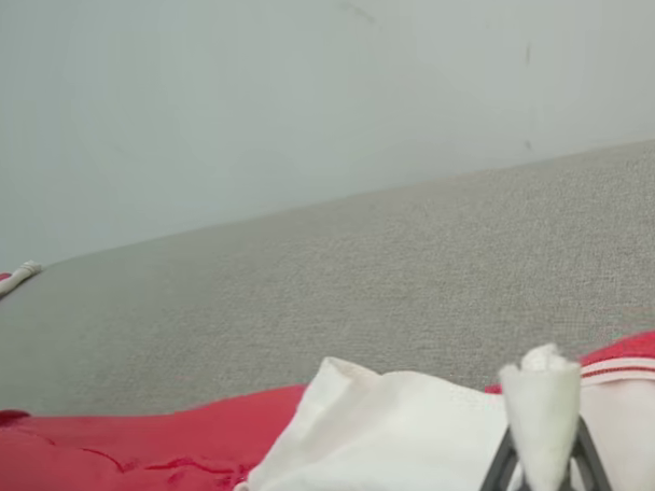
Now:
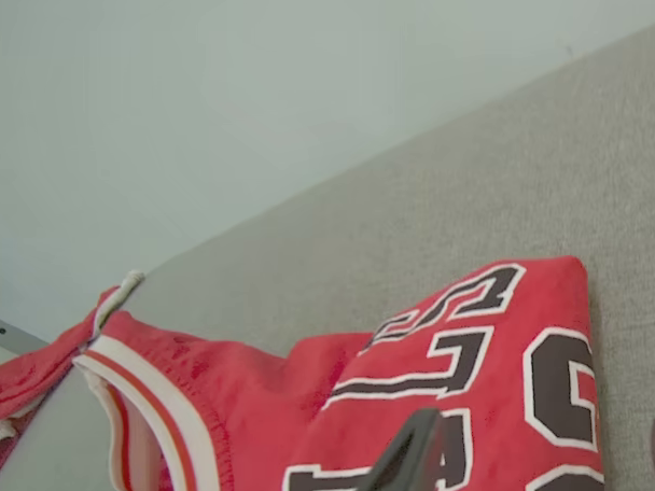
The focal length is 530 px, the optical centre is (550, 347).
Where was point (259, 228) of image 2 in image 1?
[166, 256]
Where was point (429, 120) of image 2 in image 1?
[380, 177]
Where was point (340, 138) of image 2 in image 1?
[288, 174]
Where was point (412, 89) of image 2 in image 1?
[368, 146]
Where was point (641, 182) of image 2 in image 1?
[535, 307]
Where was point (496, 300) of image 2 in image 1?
moved
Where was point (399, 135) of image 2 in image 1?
[348, 184]
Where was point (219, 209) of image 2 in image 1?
[145, 215]
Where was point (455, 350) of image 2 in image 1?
moved
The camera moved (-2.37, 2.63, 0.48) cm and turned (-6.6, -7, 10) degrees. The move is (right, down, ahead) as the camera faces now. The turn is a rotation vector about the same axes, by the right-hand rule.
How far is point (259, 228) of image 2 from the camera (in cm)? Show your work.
Same point in image 1: (166, 256)
Lens distortion: too large to triangulate
Depth by eye ≈ 43.5 cm
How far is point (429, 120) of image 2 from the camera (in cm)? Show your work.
Same point in image 1: (380, 177)
Lens distortion: small
Without the rotation = (380, 177) rotated by (6.6, 7, -10) degrees = (411, 142)
Parallax in y = 142 - 120 = 22 px
Pixels from centre = 142 - 347 = -205 px
Depth = (focal length · move down - pixels from centre · move ahead) / parallax = (530 · 2.63 - (-205) · 0.48) / 22 = (1393.9 - (-98.4)) / 22 = 1492.3 / 22 = 67.8 cm
